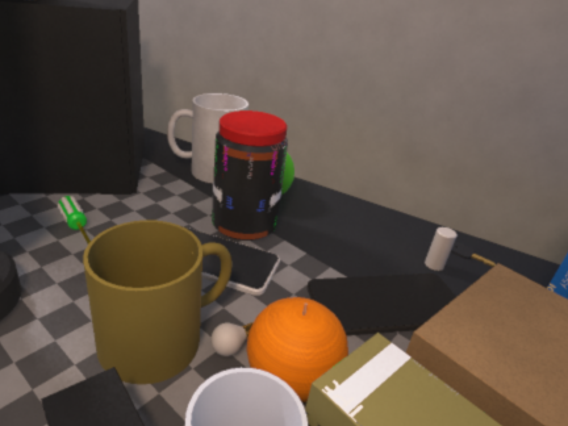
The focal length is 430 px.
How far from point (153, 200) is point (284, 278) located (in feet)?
0.73

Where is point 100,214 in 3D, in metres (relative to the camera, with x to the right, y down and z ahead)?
(-0.232, 0.003, 0.524)

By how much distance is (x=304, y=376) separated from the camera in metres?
0.30

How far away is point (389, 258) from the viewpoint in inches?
20.87

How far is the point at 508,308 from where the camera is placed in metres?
0.33

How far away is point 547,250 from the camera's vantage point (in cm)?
73.6

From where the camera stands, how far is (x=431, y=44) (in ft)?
2.23

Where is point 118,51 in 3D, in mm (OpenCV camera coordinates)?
(-190, -185, 477)

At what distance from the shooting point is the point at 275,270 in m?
0.47

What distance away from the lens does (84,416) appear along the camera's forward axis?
0.824 ft

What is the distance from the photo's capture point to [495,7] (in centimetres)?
62.6

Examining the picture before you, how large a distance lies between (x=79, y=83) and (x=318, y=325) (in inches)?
15.45
